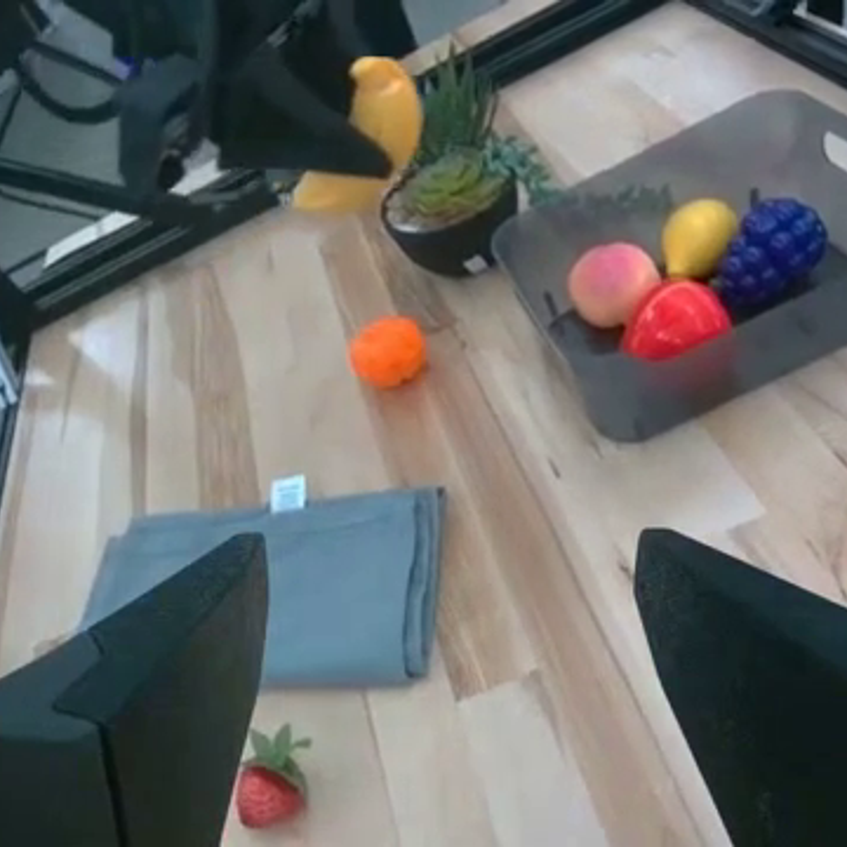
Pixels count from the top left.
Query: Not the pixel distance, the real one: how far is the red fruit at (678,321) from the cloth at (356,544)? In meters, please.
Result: Approx. 0.214 meters
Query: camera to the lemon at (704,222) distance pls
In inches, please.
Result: Approx. 17.7 inches
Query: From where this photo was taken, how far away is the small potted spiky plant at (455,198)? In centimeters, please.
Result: Approx. 51.7 centimeters
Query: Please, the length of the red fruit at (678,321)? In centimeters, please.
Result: Approx. 5.2 centimeters
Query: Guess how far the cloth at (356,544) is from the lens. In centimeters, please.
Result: Approx. 44.1 centimeters
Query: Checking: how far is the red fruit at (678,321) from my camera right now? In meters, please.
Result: Approx. 0.400 meters
